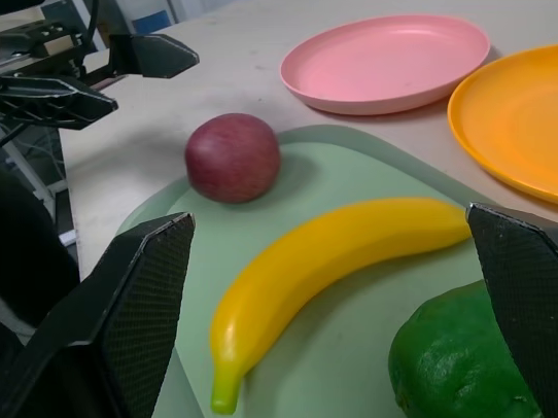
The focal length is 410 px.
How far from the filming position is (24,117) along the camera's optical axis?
0.224 metres

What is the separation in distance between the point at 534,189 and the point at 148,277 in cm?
21.2

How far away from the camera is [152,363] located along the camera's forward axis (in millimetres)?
74

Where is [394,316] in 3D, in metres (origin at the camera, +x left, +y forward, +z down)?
(-0.054, 0.190, 0.051)

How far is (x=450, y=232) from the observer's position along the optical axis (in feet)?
0.654

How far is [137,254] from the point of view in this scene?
0.072m

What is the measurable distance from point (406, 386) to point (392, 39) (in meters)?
0.381

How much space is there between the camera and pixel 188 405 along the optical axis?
0.605 ft

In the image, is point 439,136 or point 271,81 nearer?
point 439,136

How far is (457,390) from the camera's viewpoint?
0.124 m

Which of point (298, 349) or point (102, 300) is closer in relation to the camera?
point (102, 300)

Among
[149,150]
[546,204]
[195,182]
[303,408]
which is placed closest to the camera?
[303,408]

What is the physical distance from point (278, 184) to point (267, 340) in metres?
0.127

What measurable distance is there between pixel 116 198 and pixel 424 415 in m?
0.279

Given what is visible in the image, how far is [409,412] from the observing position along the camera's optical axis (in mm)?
136

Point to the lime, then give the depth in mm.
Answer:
(462, 378), 124 mm

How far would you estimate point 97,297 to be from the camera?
0.064 metres

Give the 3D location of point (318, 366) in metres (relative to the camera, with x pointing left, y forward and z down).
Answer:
(-0.018, 0.183, 0.070)
